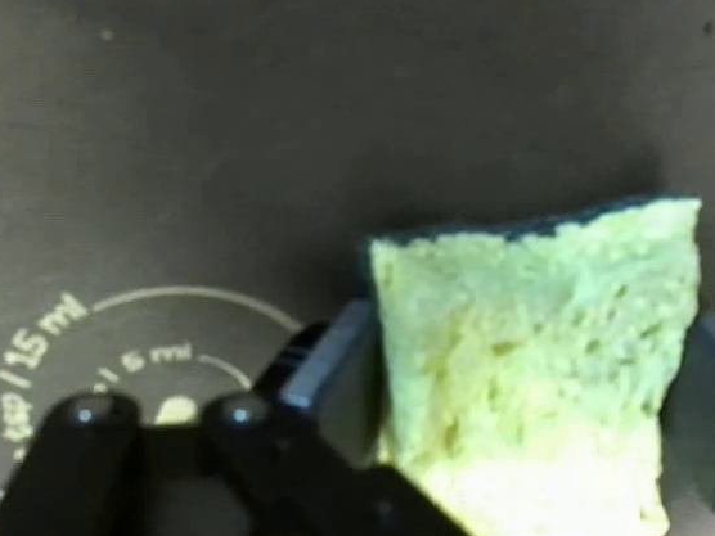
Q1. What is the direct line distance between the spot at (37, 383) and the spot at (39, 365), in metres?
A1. 0.004

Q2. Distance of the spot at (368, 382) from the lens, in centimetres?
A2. 14.7

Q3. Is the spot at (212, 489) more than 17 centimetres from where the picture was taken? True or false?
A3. false

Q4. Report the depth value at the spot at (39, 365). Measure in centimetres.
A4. 15.9

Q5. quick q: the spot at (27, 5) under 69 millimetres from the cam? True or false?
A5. false

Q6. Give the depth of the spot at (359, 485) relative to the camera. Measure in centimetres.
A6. 9.9

